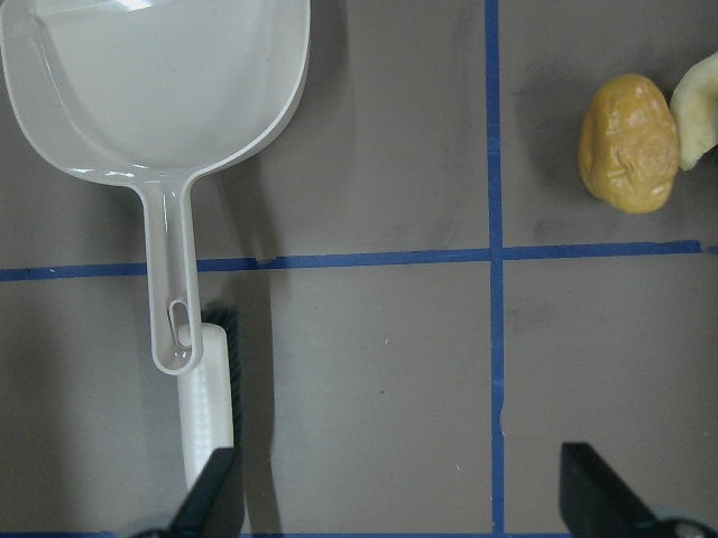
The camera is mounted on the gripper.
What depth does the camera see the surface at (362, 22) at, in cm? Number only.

39

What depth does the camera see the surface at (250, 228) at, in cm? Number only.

41

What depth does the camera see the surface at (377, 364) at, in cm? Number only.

42

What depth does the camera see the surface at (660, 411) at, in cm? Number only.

41

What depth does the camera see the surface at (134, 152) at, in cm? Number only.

41

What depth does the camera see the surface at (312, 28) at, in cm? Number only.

39

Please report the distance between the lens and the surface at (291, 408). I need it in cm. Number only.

43

